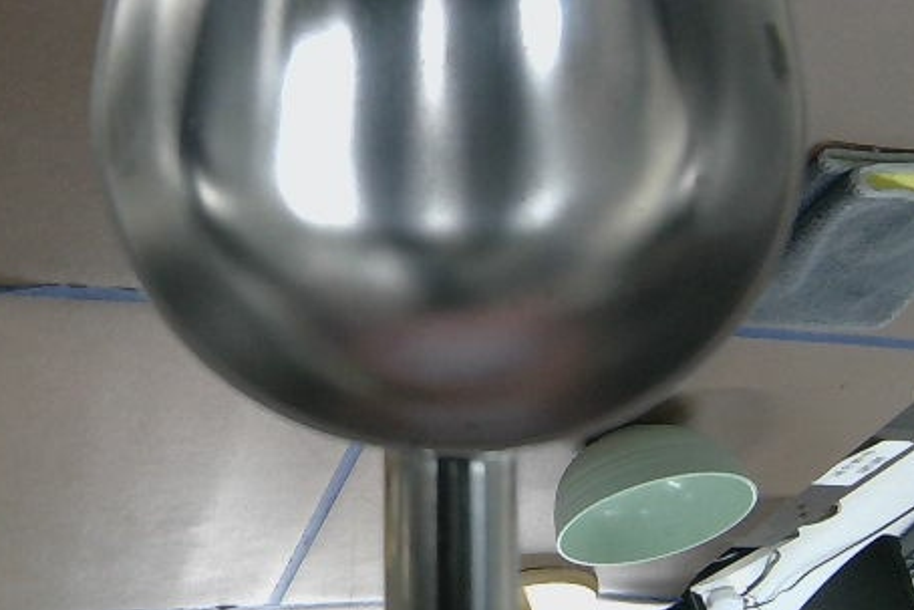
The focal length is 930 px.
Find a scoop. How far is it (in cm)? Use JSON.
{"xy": [447, 109], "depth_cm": 8.9}
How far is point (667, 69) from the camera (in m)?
0.096
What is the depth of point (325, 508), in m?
0.648
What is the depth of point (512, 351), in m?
0.093
